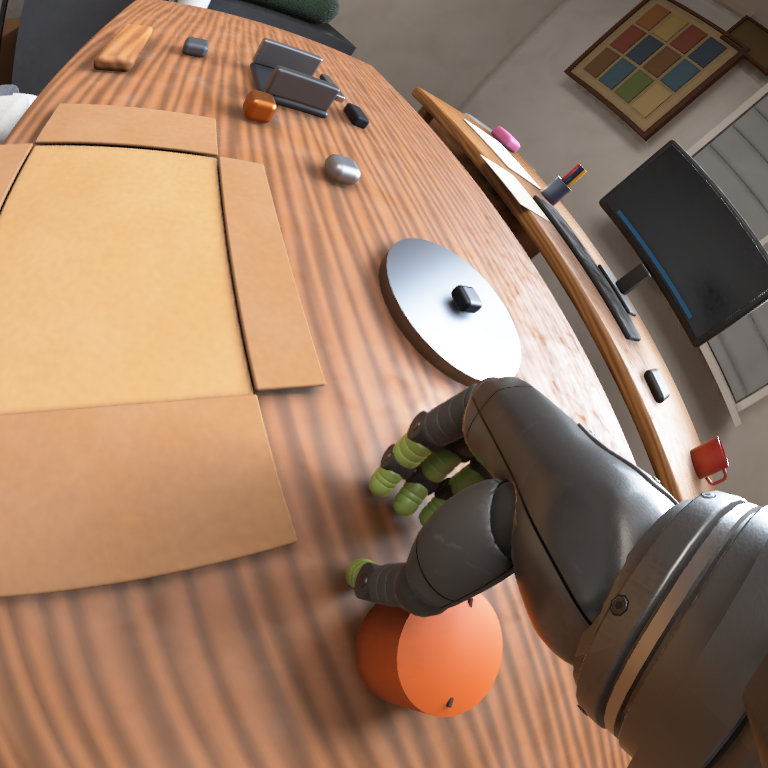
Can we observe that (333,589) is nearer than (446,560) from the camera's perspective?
No

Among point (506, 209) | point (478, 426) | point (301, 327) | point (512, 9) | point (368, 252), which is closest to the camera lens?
point (478, 426)

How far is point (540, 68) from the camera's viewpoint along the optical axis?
2143 mm

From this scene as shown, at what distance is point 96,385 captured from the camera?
136 mm

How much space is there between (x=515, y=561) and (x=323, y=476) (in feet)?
0.413

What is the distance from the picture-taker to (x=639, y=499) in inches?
2.55

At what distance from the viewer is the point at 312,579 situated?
158 mm

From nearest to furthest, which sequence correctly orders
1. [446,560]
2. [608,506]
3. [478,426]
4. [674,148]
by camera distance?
[608,506]
[446,560]
[478,426]
[674,148]

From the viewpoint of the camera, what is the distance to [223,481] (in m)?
0.151

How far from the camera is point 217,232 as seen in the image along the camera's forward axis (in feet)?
0.714

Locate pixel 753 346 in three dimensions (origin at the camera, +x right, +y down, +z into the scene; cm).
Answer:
(195.7, -19.9, 130.3)

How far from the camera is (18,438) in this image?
10.2cm

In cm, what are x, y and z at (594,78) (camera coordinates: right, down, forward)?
(146.7, -212.9, 171.6)

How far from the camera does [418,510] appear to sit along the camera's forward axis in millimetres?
211

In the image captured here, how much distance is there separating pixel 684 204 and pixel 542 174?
183.5 cm

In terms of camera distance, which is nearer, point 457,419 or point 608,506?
point 608,506

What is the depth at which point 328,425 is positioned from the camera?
8.09 inches

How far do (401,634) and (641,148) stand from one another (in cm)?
287.2

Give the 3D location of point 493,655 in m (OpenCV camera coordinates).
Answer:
(0.053, 0.131, 0.143)

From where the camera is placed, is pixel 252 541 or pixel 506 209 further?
pixel 506 209

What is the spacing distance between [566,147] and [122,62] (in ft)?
9.454

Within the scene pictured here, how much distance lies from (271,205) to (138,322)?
0.146m

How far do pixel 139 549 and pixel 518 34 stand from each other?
3.889 meters
